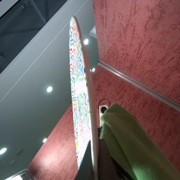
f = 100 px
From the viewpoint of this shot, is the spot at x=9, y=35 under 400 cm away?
yes

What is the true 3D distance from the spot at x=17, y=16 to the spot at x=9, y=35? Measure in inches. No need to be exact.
13 in

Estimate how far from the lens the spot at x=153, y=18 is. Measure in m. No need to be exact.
0.39 m

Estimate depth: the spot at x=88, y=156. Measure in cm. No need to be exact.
7 cm

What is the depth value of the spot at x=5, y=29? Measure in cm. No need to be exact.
145 cm

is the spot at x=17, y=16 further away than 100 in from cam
no

